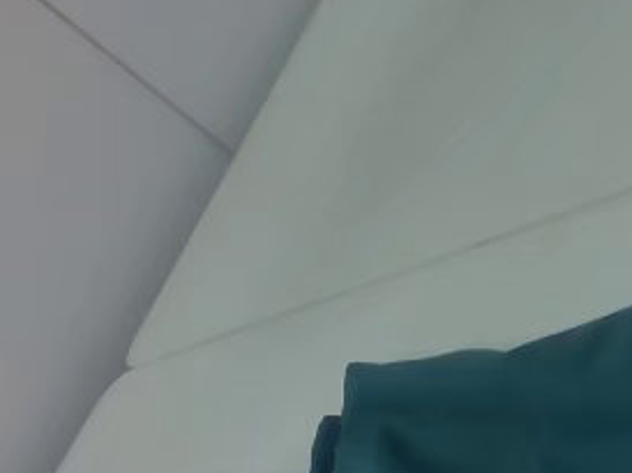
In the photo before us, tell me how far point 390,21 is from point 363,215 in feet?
0.782

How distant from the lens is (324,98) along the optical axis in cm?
101.1

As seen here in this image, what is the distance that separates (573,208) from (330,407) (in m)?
0.161

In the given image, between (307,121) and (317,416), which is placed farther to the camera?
(307,121)

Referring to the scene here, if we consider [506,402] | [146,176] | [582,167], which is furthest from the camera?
[146,176]

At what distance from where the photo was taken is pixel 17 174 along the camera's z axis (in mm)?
1023

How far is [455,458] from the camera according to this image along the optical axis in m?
0.550

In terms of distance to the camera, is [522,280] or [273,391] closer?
[522,280]

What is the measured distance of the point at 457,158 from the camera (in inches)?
29.60

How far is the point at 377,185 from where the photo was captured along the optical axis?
0.820m

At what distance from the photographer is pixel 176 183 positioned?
1.092 metres

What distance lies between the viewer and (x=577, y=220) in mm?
599

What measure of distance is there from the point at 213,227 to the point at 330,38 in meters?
0.184

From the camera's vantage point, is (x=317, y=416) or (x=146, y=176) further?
(x=146, y=176)

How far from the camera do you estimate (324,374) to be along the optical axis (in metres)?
0.715

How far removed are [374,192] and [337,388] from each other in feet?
0.538

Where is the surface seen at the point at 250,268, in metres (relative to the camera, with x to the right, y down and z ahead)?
(-0.042, 0.021, 0.910)

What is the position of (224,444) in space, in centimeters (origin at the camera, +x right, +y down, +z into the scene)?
(-4.9, 11.3, 76.2)

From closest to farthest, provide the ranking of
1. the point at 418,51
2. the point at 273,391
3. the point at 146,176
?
1. the point at 273,391
2. the point at 418,51
3. the point at 146,176

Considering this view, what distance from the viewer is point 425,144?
0.801 m

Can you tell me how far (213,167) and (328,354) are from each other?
0.414 meters

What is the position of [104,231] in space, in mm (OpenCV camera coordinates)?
(-155, -3, 1052)

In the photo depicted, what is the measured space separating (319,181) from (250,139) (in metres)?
0.200
